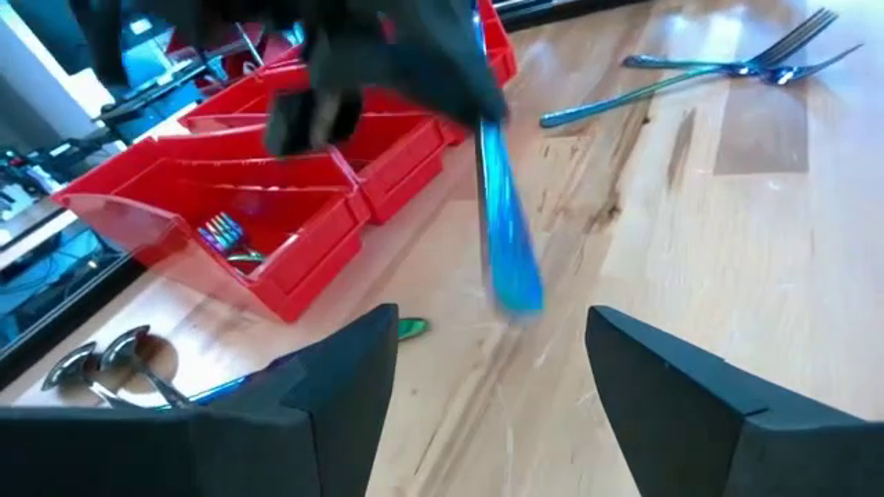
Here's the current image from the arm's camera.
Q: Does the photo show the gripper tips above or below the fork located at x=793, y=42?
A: below
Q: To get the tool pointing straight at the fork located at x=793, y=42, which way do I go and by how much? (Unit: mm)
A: right 253 millimeters, up 91 millimeters
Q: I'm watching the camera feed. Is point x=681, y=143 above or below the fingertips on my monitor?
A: above
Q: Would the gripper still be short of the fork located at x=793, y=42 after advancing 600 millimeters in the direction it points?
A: no
